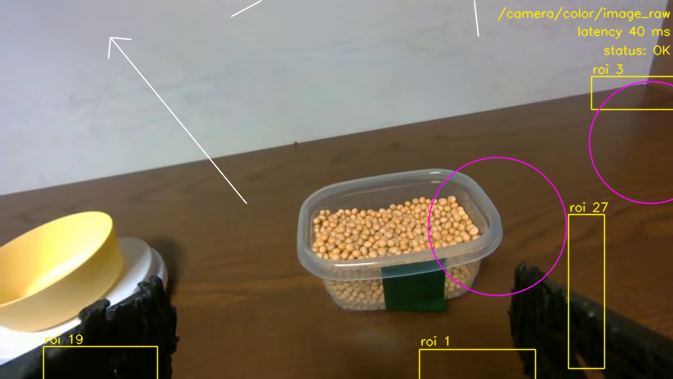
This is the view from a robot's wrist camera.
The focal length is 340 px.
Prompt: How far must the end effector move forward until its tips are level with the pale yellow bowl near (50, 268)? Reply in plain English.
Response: Along the tool axis, the pale yellow bowl near (50, 268) sits beyond the tool tip by 197 millimeters.

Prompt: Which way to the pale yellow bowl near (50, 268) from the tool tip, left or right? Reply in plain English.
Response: Relative to my fingers, the pale yellow bowl near (50, 268) is on my left.

